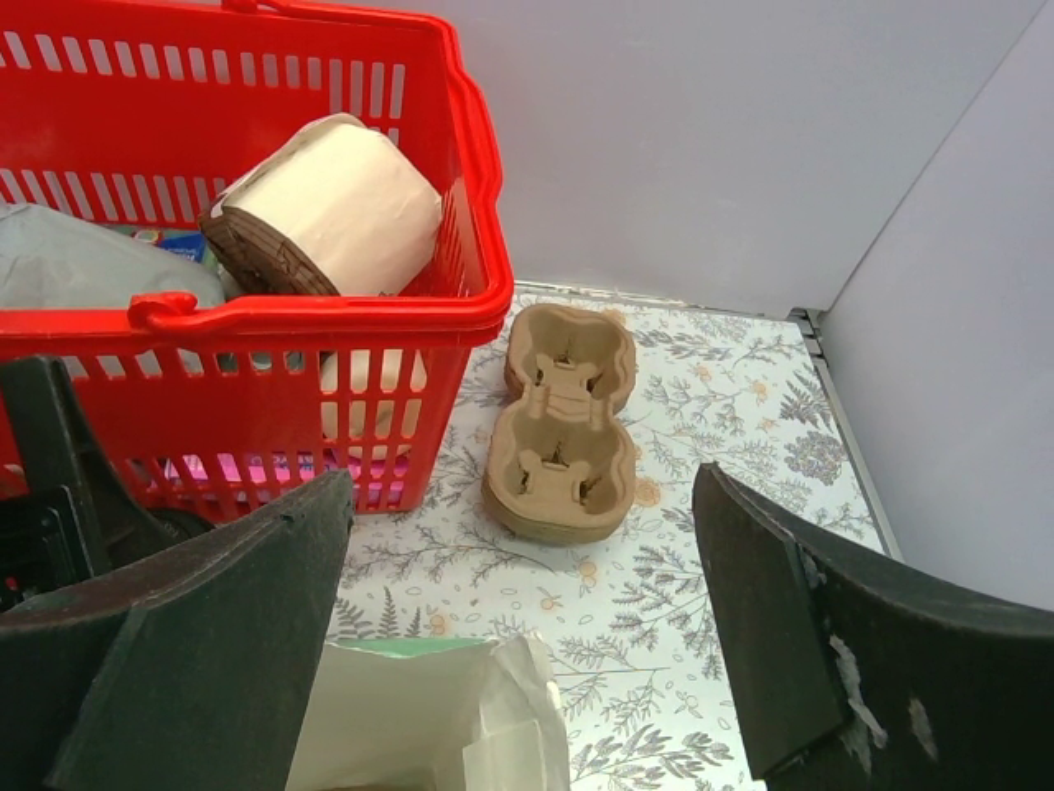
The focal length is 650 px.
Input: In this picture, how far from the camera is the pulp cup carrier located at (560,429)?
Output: 0.500 meters
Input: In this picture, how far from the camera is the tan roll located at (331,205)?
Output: 0.381 meters
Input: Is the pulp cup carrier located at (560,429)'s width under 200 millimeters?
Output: yes
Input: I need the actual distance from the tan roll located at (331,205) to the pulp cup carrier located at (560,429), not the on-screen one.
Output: 0.230 meters
